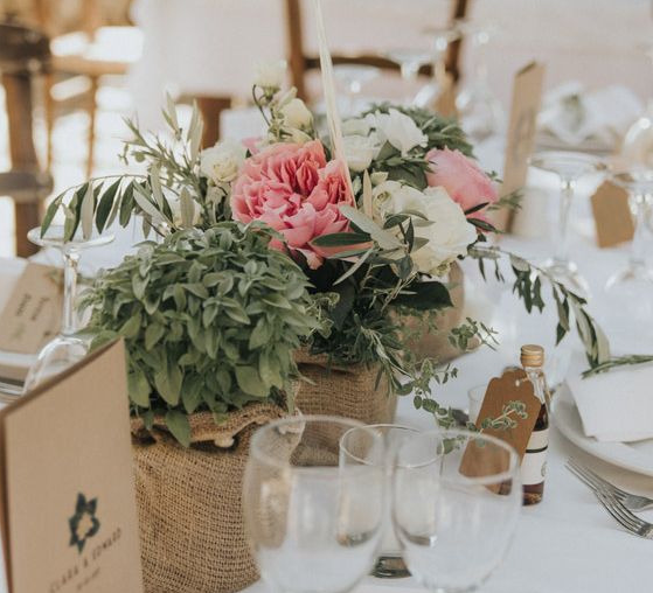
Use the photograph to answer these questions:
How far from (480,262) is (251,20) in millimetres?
2279

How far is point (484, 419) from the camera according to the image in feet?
2.74

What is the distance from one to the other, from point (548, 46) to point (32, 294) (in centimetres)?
256

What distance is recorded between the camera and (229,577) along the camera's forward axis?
72cm

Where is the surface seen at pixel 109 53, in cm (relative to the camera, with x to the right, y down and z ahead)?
(-90, -101, 431)

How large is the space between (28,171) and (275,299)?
1.15 metres

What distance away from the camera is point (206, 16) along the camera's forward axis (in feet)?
10.1

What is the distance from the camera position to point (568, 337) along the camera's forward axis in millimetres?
1158

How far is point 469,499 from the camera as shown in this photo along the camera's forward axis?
1.80ft

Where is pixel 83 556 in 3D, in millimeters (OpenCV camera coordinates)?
(-138, 148, 587)

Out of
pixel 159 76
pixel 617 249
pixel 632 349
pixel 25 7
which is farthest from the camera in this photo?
pixel 25 7

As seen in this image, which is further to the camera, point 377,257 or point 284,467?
point 377,257

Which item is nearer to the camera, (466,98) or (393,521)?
(393,521)

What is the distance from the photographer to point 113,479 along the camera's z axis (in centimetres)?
60

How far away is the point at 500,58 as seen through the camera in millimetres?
3292

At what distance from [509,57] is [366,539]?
9.71ft

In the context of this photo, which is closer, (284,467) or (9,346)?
(284,467)

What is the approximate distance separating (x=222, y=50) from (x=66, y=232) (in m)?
2.40

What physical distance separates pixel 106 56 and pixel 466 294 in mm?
3398

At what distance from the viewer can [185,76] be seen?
3107 millimetres

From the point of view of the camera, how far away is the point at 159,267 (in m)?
0.69

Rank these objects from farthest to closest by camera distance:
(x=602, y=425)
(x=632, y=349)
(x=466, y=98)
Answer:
1. (x=466, y=98)
2. (x=632, y=349)
3. (x=602, y=425)

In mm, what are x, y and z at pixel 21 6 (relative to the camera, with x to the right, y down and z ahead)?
(-1925, -1832, 6594)
